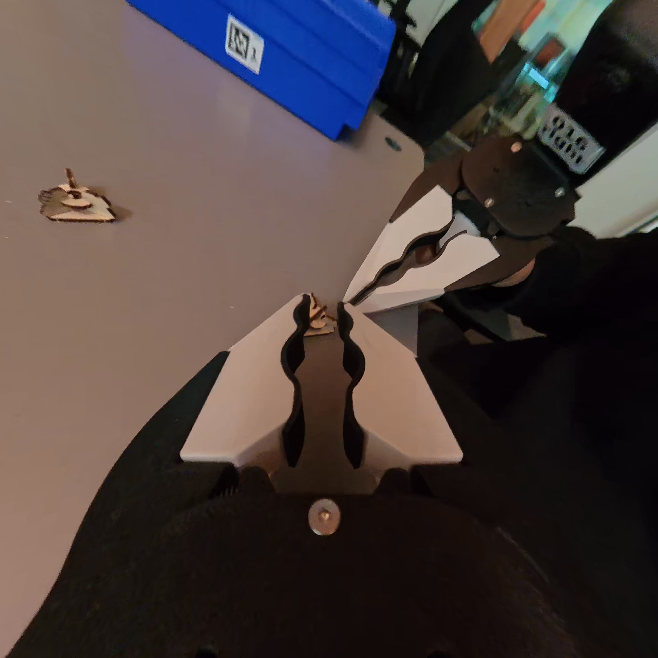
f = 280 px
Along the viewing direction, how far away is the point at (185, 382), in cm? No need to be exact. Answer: 14cm.
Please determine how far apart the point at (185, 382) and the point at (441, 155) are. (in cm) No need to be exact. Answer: 372cm.
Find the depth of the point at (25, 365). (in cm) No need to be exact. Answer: 12cm.
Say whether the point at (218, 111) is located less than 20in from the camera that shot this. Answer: Yes.
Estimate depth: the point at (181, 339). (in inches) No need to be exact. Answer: 6in.
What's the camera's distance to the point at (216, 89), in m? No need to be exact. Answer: 0.30m.
